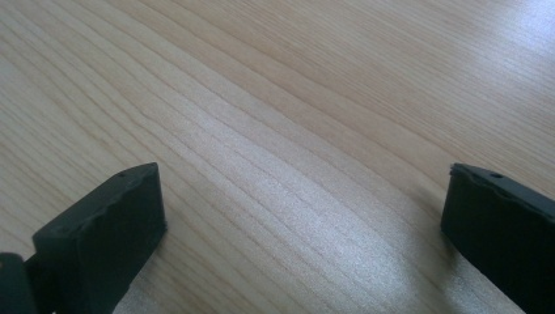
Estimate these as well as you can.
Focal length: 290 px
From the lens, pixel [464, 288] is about 9cm away.
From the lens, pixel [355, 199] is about 10cm away.
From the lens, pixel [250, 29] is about 14cm away.
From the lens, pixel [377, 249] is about 9cm away.
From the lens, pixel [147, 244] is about 8cm away.
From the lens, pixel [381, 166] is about 11cm away.
